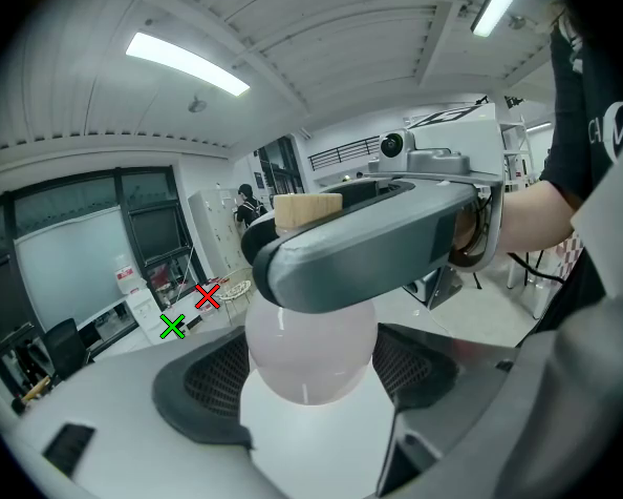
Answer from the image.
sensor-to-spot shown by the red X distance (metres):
1.99
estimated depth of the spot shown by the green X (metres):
1.56
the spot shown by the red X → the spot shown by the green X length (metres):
0.63
